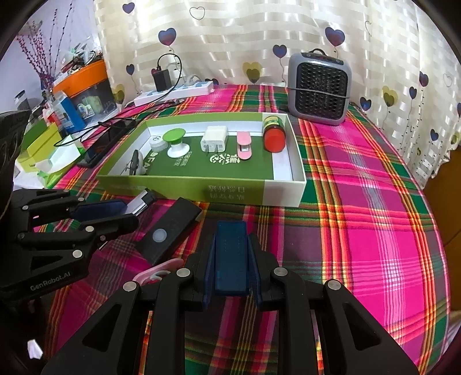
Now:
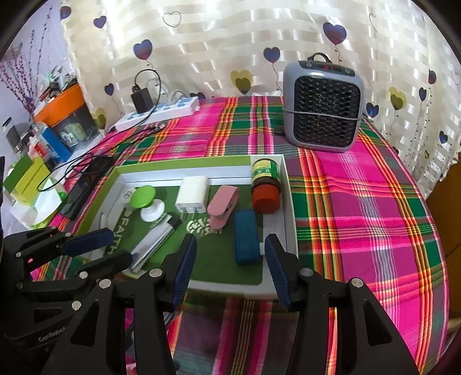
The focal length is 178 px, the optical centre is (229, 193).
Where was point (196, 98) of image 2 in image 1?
[212, 82]
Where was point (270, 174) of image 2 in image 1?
[278, 123]
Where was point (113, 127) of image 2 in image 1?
[131, 102]
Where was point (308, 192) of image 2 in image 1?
[306, 144]
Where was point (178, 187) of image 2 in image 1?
[200, 136]
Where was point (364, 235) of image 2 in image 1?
[354, 174]
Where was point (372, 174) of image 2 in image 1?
[360, 142]
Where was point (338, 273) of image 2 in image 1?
[334, 193]
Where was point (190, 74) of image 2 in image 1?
[207, 61]
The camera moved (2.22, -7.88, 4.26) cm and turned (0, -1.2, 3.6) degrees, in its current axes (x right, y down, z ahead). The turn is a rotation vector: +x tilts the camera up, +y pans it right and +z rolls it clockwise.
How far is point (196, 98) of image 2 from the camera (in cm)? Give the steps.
Same point in image 1: (212, 82)
Lens distortion: too large to triangulate
Depth by eye ≈ 41.1 cm
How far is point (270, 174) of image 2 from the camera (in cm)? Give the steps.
Same point in image 1: (278, 123)
Lens distortion: too large to triangulate
Depth by eye ≈ 17.7 cm
